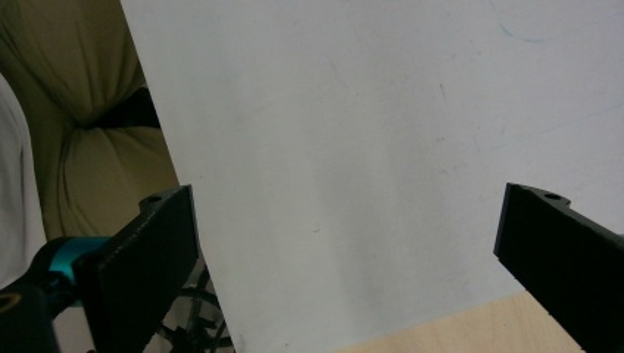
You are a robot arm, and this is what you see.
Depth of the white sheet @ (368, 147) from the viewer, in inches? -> 10.8 in.
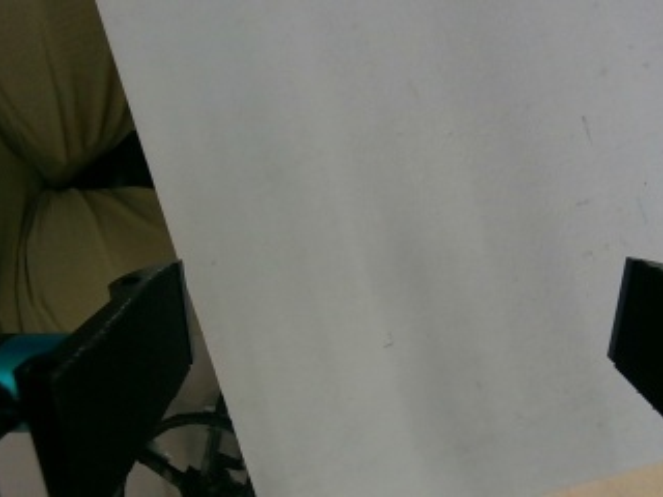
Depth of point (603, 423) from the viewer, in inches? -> 9.3 in.
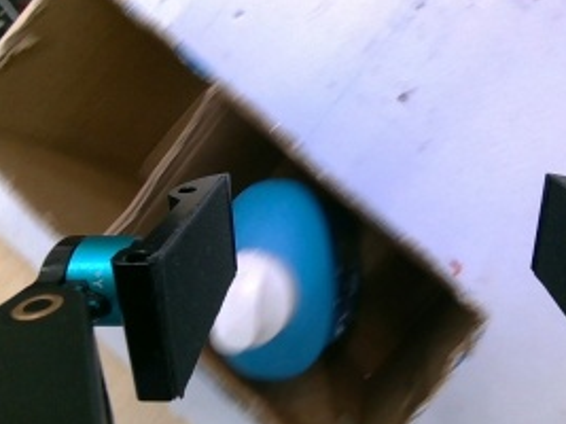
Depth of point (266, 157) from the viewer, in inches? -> 12.3 in.
